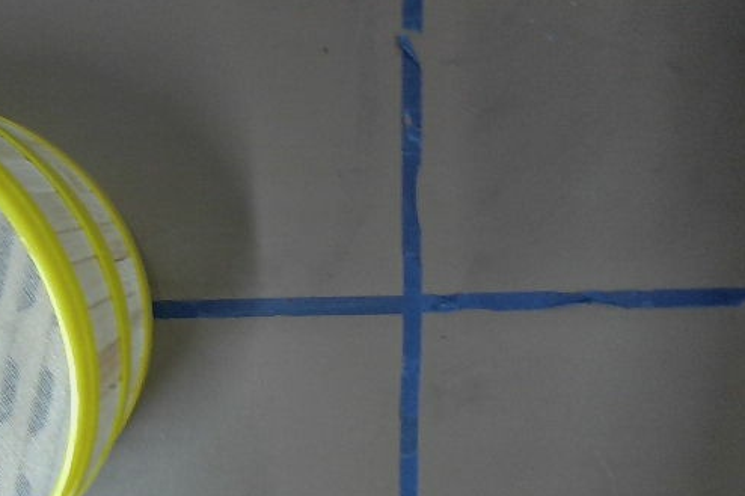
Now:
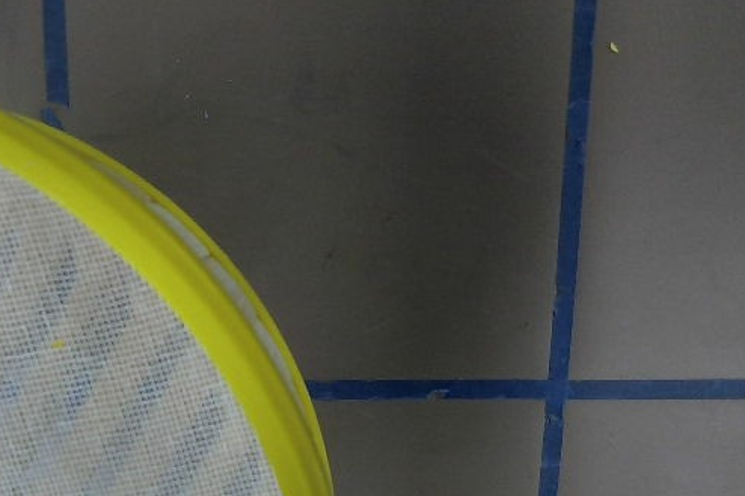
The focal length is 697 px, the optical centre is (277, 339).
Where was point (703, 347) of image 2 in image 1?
out of view
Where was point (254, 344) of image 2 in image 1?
moved
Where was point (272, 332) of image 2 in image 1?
moved
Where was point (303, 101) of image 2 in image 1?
[641, 21]
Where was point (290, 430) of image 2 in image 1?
moved
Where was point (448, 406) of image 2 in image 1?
out of view
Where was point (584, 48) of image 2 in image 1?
out of view
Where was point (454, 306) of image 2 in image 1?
out of view
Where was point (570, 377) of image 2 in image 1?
out of view
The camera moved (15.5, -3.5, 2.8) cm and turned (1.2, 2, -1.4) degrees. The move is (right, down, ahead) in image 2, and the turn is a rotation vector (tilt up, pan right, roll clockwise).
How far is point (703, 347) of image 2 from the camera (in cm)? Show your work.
Same point in image 1: out of view, so can't triangulate
Estimated depth ~ 34.2 cm
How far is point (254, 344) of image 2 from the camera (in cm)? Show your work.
Same point in image 1: it moved, so can't triangulate
Estimated depth ~ 11.7 cm
